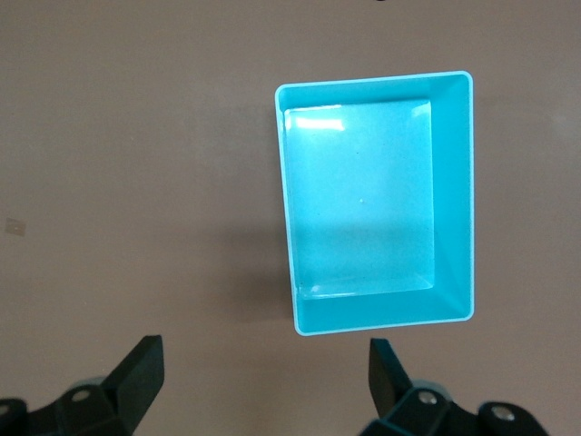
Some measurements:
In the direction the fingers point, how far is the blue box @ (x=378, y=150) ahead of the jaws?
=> The approach-axis offset between the TCP and the blue box @ (x=378, y=150) is 381 mm.
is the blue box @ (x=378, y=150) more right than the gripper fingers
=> Yes
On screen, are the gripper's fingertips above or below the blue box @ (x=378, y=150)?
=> The gripper's fingertips appear below the blue box @ (x=378, y=150) in the camera image.
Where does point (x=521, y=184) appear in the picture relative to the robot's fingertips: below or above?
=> Point (x=521, y=184) appears above the robot's fingertips in the picture.
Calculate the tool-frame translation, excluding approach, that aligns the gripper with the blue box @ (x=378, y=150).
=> The sideways and vertical offset from the gripper's axis to the blue box @ (x=378, y=150) is 143 mm to the right and 121 mm up.
